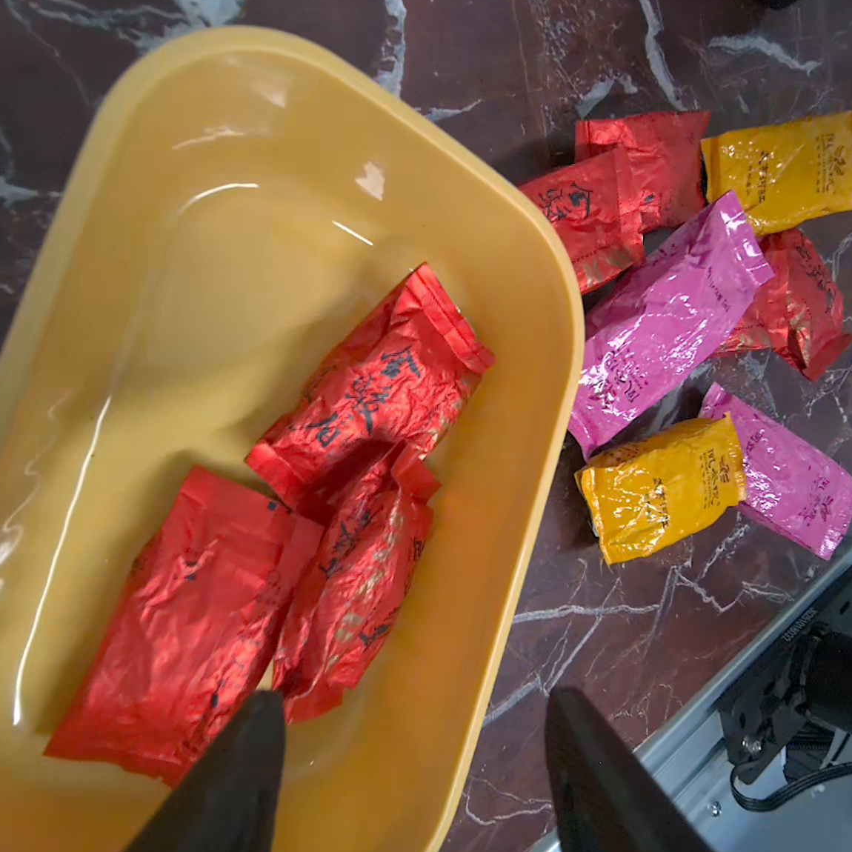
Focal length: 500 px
Query: Give your best guess for how wide the red tea bag at (190, 640) is. A rough figure will do. Tell me briefly.
Result: About 52 millimeters.
Query: which of the pink tea bag at (802, 492) and the red tea bag at (190, 640) does the camera see from farther away
Tell me briefly.
Result: It's the pink tea bag.
